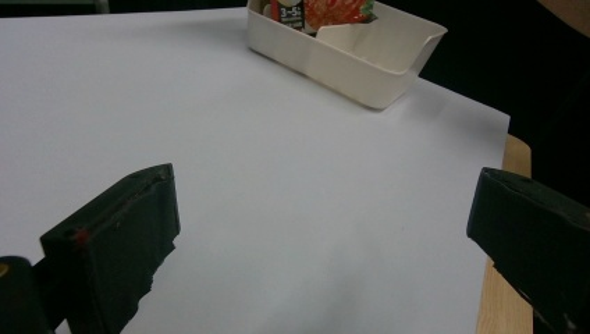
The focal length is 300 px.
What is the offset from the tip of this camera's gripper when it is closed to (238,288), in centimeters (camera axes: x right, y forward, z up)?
(-3.8, 3.8, -5.4)

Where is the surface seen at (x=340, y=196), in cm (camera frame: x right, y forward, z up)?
(3.5, 22.4, -2.2)

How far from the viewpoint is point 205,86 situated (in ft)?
1.002

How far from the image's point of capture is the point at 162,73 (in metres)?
0.306

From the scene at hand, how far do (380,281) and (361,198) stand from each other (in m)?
0.069

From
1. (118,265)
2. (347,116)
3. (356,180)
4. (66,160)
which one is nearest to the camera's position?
(118,265)

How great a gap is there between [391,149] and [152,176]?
259 mm

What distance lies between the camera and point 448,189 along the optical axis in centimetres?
26.7

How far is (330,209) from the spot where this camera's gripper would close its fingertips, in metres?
0.102

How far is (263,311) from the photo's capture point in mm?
145

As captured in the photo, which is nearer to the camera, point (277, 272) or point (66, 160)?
point (277, 272)

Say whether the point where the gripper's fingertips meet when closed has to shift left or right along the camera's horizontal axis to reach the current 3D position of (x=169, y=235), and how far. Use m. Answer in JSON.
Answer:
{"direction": "left", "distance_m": 0.044}

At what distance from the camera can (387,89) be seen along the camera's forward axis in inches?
13.28

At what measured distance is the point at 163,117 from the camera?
24.8 cm

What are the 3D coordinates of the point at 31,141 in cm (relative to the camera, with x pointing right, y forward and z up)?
(-16.9, 19.3, 1.6)

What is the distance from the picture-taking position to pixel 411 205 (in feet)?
0.778

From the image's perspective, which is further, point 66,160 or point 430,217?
point 430,217

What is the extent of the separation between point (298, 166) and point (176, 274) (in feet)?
0.406

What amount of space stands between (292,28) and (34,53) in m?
0.267

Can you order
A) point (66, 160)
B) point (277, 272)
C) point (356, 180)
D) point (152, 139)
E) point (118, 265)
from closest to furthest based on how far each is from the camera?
point (118, 265), point (277, 272), point (66, 160), point (152, 139), point (356, 180)

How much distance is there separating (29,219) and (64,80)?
15.7cm

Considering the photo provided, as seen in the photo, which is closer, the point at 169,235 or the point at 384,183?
the point at 169,235

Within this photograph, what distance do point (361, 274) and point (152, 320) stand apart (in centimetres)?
11.0

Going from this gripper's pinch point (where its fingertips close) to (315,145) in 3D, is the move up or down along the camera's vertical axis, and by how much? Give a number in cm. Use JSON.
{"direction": "up", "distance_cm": 2.6}

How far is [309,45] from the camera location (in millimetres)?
353

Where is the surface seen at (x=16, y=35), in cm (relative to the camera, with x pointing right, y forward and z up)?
(-27.0, 29.2, 12.8)

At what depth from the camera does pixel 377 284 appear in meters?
0.172
